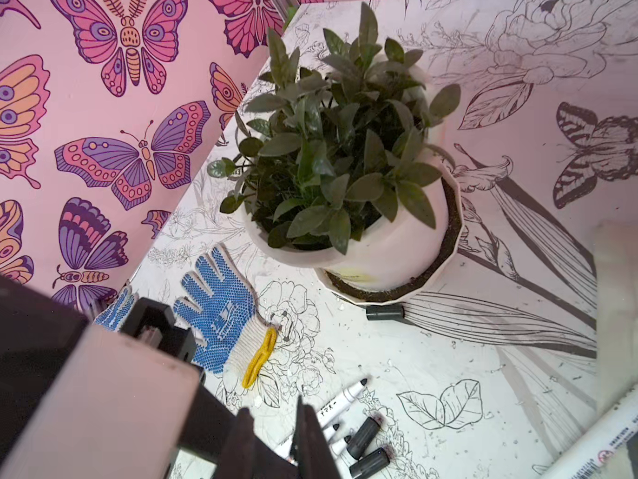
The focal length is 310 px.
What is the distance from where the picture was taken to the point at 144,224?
64.4 centimetres

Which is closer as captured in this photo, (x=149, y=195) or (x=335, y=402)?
(x=335, y=402)

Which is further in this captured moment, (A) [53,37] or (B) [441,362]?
(A) [53,37]

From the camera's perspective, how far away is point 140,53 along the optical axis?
517 millimetres

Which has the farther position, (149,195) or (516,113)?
(149,195)

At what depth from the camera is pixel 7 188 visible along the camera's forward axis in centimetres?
45.8

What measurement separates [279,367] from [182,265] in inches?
10.58

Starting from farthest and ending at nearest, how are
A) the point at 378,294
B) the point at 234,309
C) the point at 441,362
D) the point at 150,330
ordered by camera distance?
1. the point at 234,309
2. the point at 378,294
3. the point at 441,362
4. the point at 150,330

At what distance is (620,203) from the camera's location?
275 mm

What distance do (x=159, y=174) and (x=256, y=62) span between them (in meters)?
0.31

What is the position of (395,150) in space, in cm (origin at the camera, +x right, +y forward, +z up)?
(4.3, 19.5, 4.9)

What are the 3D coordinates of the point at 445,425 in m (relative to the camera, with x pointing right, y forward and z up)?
(0.100, 0.270, -0.141)

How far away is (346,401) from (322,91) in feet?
0.83

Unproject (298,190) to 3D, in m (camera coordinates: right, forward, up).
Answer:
(-0.017, 0.227, 0.033)

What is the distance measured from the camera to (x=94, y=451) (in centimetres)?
3.9

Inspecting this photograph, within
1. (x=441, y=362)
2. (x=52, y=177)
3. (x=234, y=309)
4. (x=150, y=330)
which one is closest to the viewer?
(x=150, y=330)

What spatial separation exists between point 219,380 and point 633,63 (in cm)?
50.4

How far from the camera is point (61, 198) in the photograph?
518 mm

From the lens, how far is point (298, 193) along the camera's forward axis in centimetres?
22.8

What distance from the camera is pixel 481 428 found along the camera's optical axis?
26.0 cm

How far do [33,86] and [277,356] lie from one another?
53.8 cm

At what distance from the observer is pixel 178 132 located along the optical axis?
0.62 m

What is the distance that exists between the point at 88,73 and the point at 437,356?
630 millimetres
